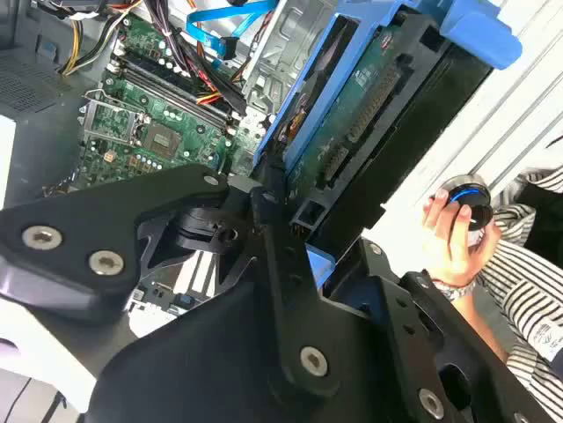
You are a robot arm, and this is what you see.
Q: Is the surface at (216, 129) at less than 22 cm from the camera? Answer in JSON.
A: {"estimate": false}
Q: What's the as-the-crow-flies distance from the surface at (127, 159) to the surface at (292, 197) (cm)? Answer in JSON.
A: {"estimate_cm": 39.5}
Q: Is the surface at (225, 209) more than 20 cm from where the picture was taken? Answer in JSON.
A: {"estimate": false}
